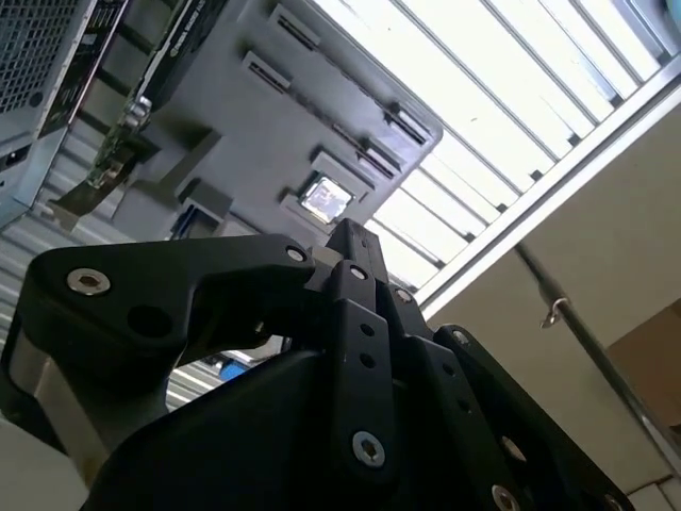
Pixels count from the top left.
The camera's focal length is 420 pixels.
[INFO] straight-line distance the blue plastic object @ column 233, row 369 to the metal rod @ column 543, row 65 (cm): 32.0
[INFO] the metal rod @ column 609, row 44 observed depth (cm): 31.4
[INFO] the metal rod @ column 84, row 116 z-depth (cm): 34.2
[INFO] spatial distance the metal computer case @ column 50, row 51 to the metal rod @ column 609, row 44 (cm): 38.3
